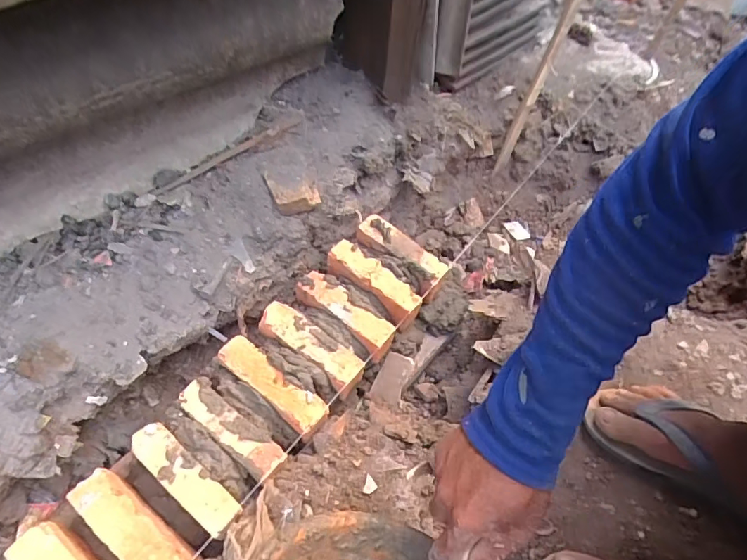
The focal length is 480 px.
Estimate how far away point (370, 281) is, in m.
0.730
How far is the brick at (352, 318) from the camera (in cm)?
72.8
